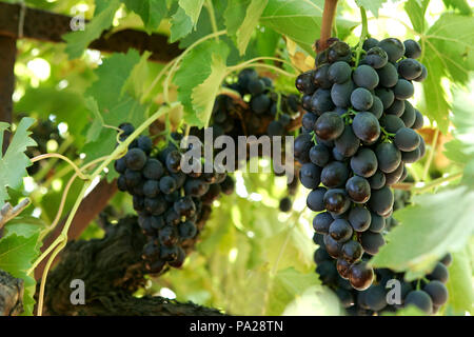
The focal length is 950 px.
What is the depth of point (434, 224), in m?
0.606
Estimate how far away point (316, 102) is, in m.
0.767
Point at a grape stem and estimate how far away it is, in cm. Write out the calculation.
Location: (361, 36)
Endpoints: (356, 65), (364, 10)
Size in pixels = sqrt((364 - 356)^2 + (65 - 10)^2) = 56 px
Physical size ≈ 4.6 cm
Depth = focal length * physical size / size in pixels = 950 * 4.6 / 56 = 78.0 cm
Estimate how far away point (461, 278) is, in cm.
97.3
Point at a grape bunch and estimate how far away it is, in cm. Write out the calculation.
Location: (357, 143)
Endpoints: (342, 276), (370, 38)
Size in pixels = sqrt((370 - 342)^2 + (276 - 38)^2) = 240 px
Physical size ≈ 18.9 cm
Depth = focal length * physical size / size in pixels = 950 * 18.9 / 240 = 74.8 cm
